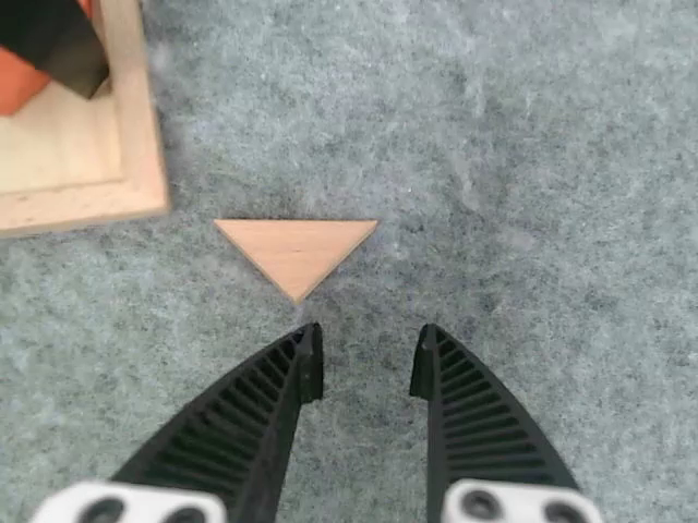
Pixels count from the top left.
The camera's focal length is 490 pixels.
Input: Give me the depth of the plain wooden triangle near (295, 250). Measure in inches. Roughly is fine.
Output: 6 in
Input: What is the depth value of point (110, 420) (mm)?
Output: 138 mm
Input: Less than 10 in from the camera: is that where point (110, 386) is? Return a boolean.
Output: true
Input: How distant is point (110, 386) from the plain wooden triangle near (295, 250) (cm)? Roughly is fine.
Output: 6 cm
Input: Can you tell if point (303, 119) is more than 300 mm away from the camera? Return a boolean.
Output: false
